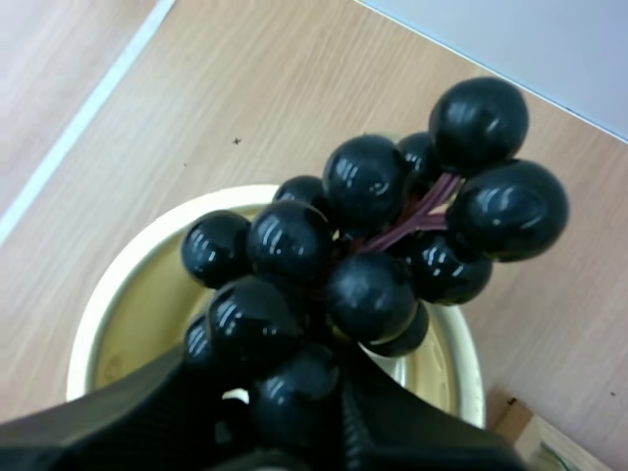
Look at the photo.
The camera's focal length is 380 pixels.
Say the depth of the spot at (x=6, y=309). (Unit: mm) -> 249 mm
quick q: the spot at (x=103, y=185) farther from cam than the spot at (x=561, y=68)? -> yes
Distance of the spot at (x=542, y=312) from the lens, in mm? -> 201 mm
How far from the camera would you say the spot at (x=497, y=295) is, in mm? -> 205 mm
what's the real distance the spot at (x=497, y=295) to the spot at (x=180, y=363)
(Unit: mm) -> 173 mm
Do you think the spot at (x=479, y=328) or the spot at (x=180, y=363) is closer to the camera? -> the spot at (x=180, y=363)
